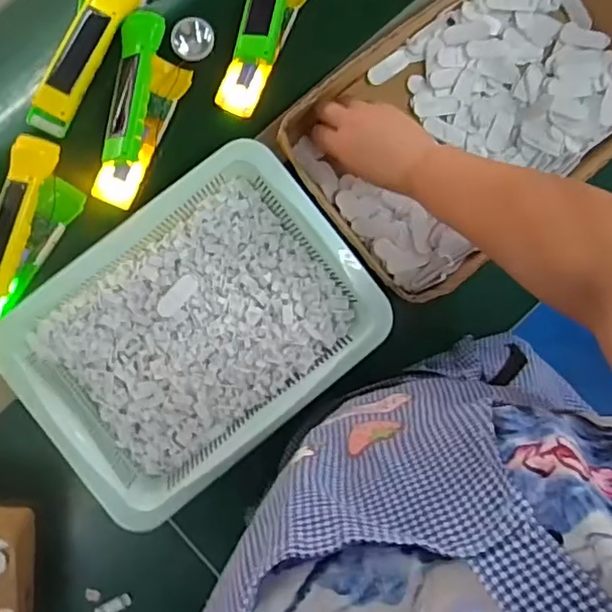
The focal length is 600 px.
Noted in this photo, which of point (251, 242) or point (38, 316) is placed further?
point (251, 242)

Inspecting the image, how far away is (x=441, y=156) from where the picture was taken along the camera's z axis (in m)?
0.50

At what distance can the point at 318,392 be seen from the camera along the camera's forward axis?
58.4 centimetres

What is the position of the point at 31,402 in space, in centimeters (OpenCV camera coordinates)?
(-25.0, 8.5, 54.5)

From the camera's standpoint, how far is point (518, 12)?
64.0 centimetres

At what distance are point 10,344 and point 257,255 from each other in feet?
0.82

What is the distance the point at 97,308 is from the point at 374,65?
39.2cm

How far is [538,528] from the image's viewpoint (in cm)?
27.1

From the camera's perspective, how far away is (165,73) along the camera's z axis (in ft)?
2.01

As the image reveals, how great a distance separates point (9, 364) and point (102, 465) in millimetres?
126

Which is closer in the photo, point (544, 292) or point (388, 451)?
point (388, 451)

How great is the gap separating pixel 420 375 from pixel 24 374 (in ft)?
1.20

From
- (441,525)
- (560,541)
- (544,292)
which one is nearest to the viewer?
(560,541)

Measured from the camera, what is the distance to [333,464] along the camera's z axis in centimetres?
39.2

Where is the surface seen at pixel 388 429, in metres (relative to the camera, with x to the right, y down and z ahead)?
(0.052, 0.076, 0.403)

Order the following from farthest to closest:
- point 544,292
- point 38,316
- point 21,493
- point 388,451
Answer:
1. point 21,493
2. point 38,316
3. point 544,292
4. point 388,451

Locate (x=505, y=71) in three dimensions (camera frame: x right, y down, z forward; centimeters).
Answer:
(22.2, -26.3, 64.8)

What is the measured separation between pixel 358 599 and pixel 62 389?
1.241 ft

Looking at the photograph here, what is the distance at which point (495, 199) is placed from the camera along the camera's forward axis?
1.502 feet

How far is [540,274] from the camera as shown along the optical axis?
433mm

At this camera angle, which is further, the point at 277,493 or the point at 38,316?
the point at 38,316

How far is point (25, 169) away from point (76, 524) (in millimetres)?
404

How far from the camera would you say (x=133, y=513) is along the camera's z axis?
563 mm
